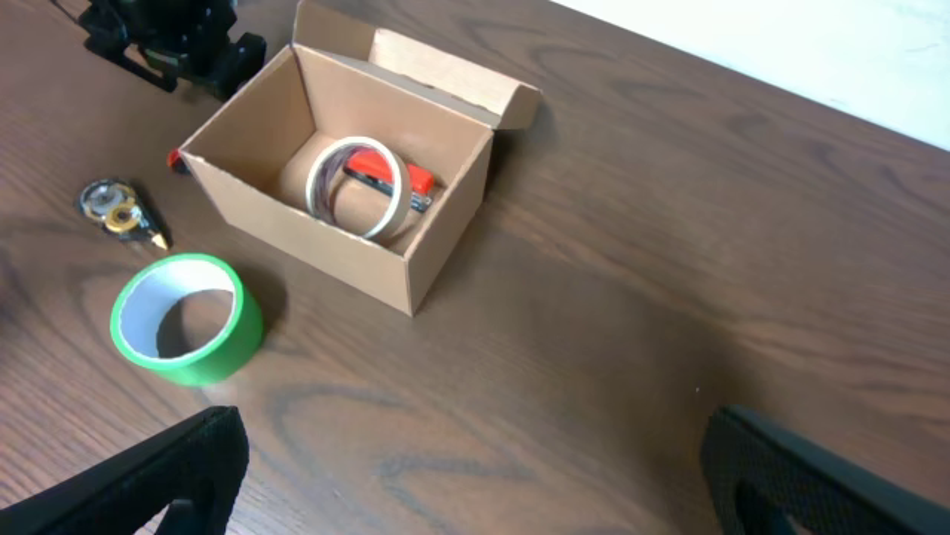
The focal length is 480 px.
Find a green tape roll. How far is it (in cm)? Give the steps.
Pixel: (186, 274)
Edge pixels: (139, 273), (235, 369)
Span in the image = √((235 - 139)² + (369 - 273)²) = 136 px
Real span ≈ 9.8 cm
Distance = focal length · real span / span in the image = 480 · 9.8 / 136 = 34.6 cm
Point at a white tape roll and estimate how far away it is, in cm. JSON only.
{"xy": [401, 199], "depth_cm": 39.0}
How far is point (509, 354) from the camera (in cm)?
39.2
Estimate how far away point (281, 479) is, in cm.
33.8
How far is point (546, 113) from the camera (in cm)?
52.1
